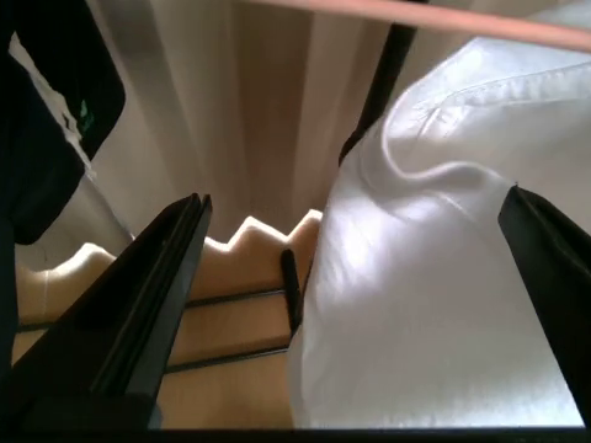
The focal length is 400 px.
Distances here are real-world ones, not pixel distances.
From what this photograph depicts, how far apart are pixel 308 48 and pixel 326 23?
0.05 meters

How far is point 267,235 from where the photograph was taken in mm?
1288

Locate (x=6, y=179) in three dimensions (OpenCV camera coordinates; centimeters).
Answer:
(-24.4, -3.6, 35.2)

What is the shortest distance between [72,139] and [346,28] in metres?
0.40

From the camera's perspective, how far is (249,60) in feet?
2.04

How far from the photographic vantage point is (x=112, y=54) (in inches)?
22.55

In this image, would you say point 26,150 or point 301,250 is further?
point 301,250

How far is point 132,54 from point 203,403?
0.84 m

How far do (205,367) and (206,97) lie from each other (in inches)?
28.65

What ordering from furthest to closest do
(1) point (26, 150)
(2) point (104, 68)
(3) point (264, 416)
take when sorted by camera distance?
(3) point (264, 416), (2) point (104, 68), (1) point (26, 150)

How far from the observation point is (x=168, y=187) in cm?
91.3

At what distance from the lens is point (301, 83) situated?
2.194 feet

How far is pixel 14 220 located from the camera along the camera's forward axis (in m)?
0.41

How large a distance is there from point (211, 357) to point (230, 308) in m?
0.14

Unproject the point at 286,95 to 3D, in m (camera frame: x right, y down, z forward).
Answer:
(-0.015, -0.220, 0.695)

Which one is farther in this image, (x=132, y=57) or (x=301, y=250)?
(x=301, y=250)

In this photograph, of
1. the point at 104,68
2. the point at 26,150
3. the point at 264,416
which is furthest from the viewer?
the point at 264,416

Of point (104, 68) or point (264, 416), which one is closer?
point (104, 68)

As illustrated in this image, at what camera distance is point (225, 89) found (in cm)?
67.4

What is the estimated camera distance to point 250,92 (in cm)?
68.8

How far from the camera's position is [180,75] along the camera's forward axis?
23.96 inches

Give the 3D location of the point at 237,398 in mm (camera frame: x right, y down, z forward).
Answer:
(-151, 463, 1045)

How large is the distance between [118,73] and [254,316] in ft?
2.48
